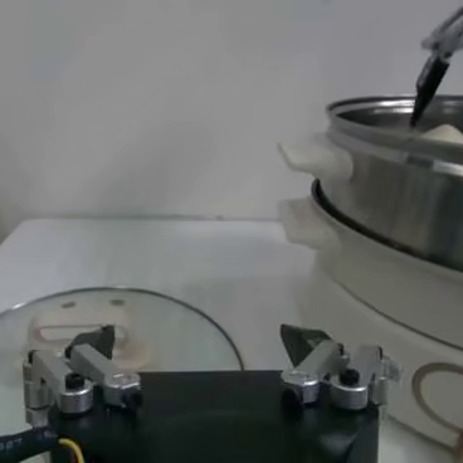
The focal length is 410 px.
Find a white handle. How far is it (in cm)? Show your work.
Location: (326, 161)
Opposite edges: (282, 156), (350, 156)
Size in the image = 350 - 282 = 68 px
Physical size ~ 4.9 cm
Depth = focal length * physical size / size in the image = 410 * 4.9 / 68 = 29.5 cm
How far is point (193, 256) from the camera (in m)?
0.570
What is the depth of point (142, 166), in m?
0.655
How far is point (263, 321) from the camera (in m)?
0.442
